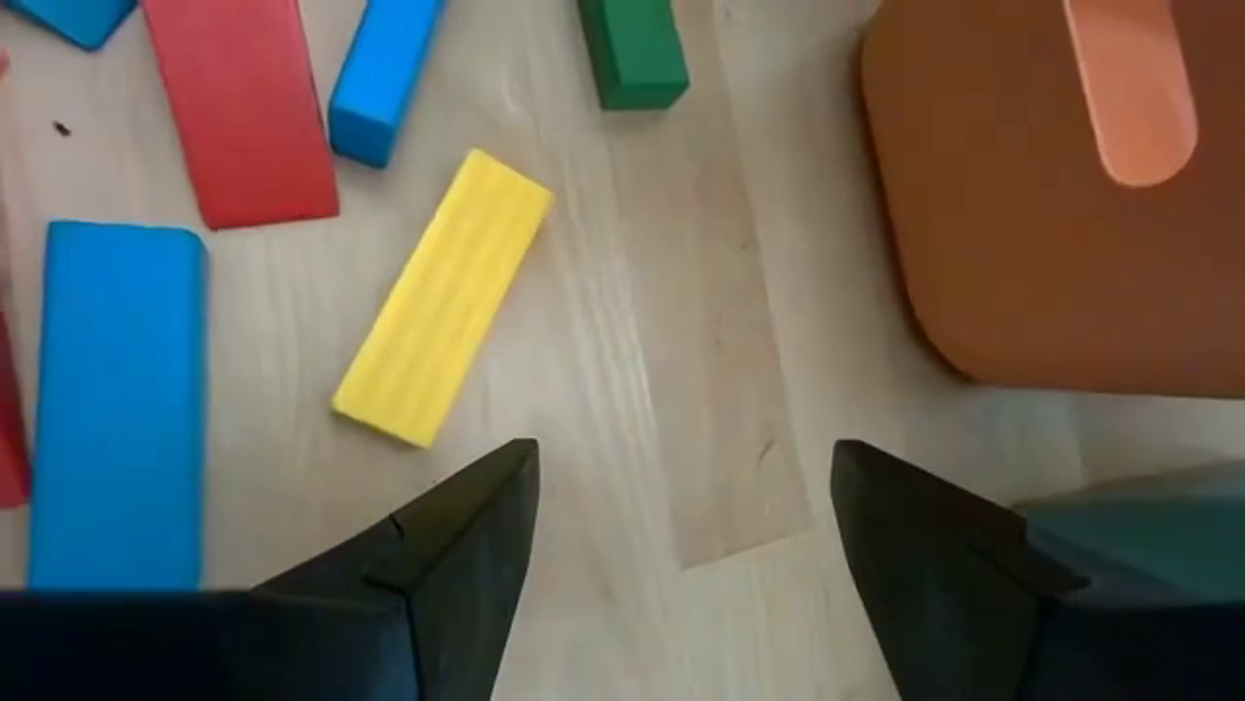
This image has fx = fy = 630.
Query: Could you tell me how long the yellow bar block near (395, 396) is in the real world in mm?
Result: ~71 millimetres
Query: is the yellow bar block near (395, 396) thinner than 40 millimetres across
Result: yes
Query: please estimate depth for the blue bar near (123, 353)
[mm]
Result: ~121 millimetres
